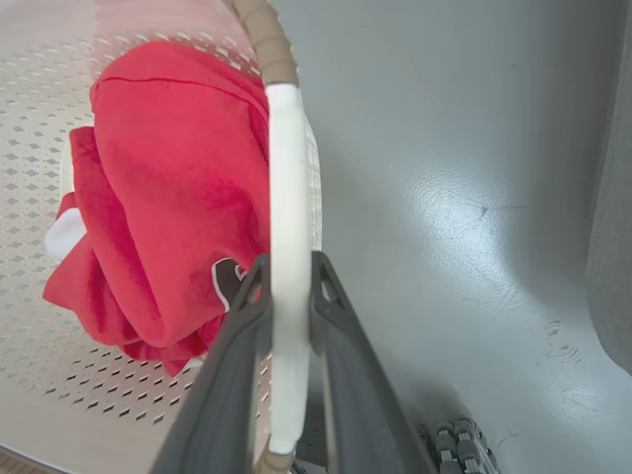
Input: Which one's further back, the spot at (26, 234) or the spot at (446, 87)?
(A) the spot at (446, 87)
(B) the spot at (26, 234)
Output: (A)
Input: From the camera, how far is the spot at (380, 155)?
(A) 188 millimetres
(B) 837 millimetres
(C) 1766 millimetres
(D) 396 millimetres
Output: (D)
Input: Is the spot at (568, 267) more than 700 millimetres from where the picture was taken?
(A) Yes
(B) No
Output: (B)
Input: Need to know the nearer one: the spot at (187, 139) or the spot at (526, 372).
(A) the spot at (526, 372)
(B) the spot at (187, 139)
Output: (B)
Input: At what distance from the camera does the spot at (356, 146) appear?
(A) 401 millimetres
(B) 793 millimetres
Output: (A)
